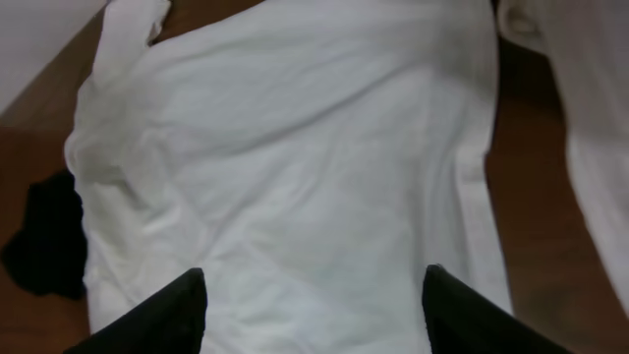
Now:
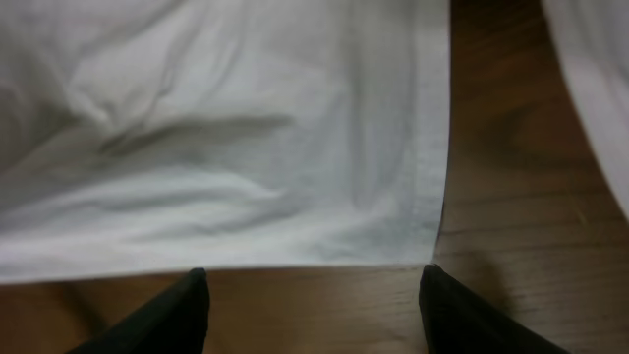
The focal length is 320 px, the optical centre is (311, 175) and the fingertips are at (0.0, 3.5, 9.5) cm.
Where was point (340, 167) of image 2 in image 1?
[402, 299]
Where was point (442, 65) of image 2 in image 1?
[485, 212]
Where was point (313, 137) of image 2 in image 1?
[377, 267]
